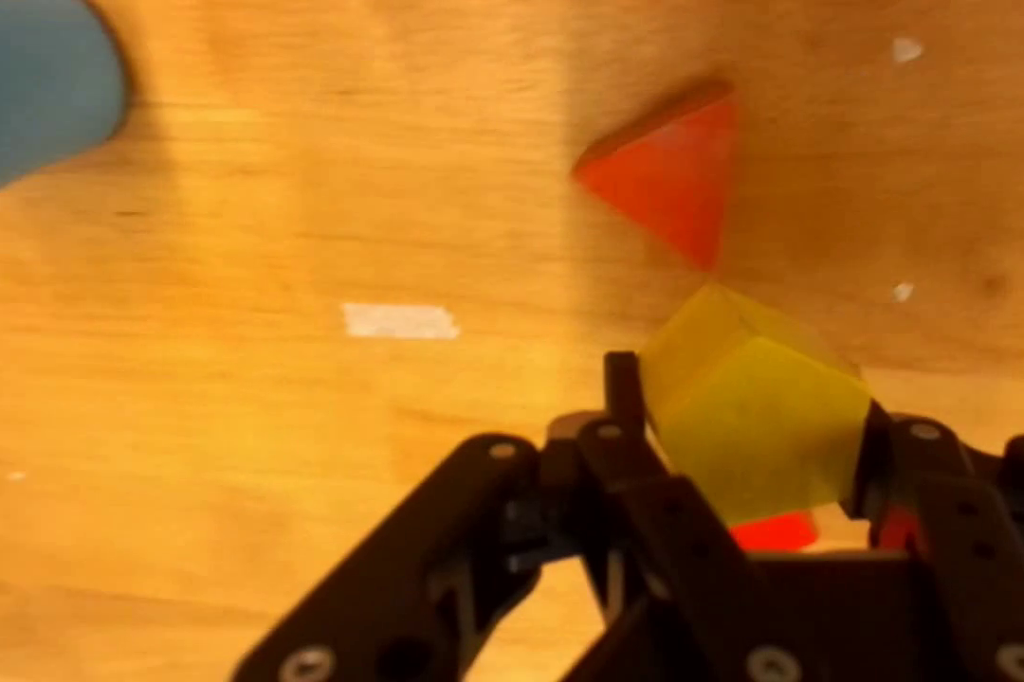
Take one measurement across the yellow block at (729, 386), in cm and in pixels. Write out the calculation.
Actual span ≈ 5.1 cm
Endpoints: (665, 326), (844, 495)
Span in the image = √((844 - 665)² + (495 - 326)²) = 246 px
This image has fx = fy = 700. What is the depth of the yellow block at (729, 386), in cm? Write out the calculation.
Distance = focal length × actual span / span in the image = 700 × 5.1 / 246 = 14.5 cm
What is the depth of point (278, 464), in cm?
29.0
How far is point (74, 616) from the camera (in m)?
0.349
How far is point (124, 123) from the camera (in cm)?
23.5
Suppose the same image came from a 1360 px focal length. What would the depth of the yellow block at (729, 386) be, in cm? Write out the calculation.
Distance = focal length × actual span / span in the image = 1360 × 5.1 / 246 = 28.2 cm
